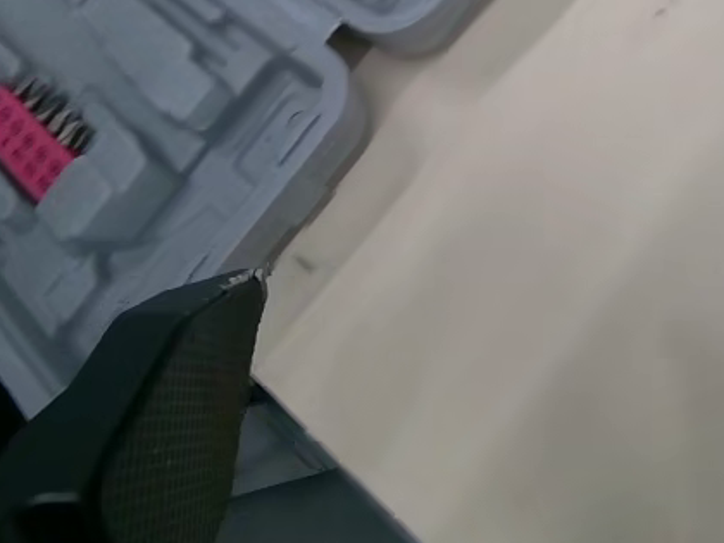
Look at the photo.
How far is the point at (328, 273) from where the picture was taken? 17.8 cm
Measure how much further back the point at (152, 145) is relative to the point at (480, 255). 3.4 cm
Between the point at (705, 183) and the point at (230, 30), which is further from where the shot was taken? the point at (230, 30)
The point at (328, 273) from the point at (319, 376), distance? 2.6 cm
